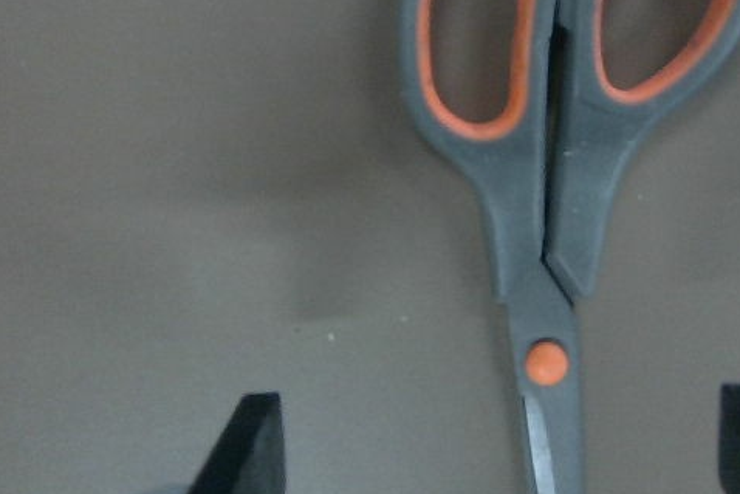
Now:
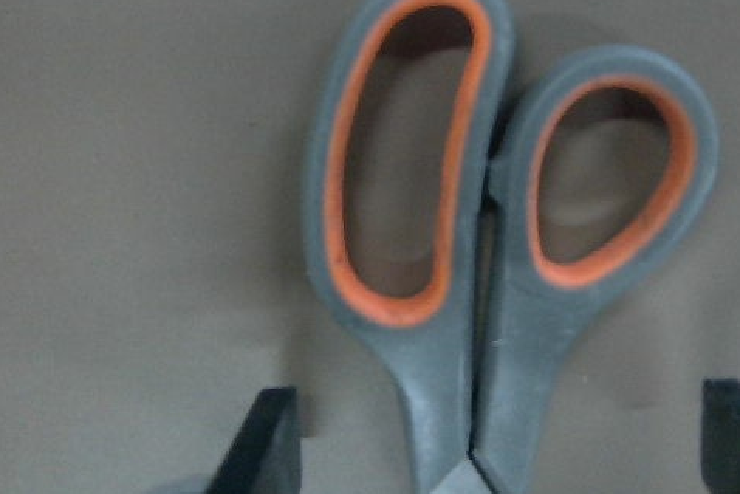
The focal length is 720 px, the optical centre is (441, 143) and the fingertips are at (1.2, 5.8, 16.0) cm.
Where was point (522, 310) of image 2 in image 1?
[589, 124]
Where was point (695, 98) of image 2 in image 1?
out of view
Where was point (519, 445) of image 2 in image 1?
[587, 245]
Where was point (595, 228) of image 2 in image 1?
[649, 57]
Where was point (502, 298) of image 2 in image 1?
[571, 113]
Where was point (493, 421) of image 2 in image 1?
[564, 224]
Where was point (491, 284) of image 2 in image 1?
[560, 106]
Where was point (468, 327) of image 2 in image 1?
[542, 140]
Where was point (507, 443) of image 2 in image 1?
[576, 244]
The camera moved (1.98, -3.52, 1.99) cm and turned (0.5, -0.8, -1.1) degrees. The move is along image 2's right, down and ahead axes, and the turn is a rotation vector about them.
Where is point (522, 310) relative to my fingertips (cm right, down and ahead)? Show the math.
Match in image 1: (589, 124)
Lens distortion: small
Without the rotation = (589, 124) rotated by (-0.5, 0.8, 1.1) degrees = (600, 133)
Disparity in y = 133 - 310 = -177 px
Pixels from centre = 133 - 143 = -10 px
Depth = (focal length × move down - pixels from centre × move ahead) / disparity = (720 × (-3.52) - (-10) × 1.99) / (-177) = (-2534.4 - (-19.9)) / (-177) = -2514.5 / (-177) = 14.2 cm
Right of the camera = (x - centre x) × depth / focal length = (522 - 441) × 14.2 / 720 = 1.6 cm
Down from the camera = (y - centre y) × depth / focal length = (310 - 143) × 14.2 / 720 = 3.3 cm
Offset = (right, down, depth) - fingertips = (1.6, 3.3, 14.2) - (1.2, 5.8, 16.0) = (0.4, -2.5, -1.8) cm
Would closing now pinch that exact spot? no
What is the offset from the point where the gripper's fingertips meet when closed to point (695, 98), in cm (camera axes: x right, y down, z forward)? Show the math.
Match in image 1: out of view, so can't triangulate
Estimated depth ≈ 14.1 cm
Right of the camera = (x - centre x) × depth / focal length = (695 - 441) × 14.1 / 720 = 5.0 cm
Down from the camera = (y - centre y) × depth / focal length = (98 - 143) × 14.1 / 720 = -0.9 cm
Offset = (right, down, depth) - fingertips = (5.0, -0.9, 14.1) - (1.2, 5.8, 16.0) = (3.8, -6.7, -1.9) cm
Would closing now pinch that exact spot? no
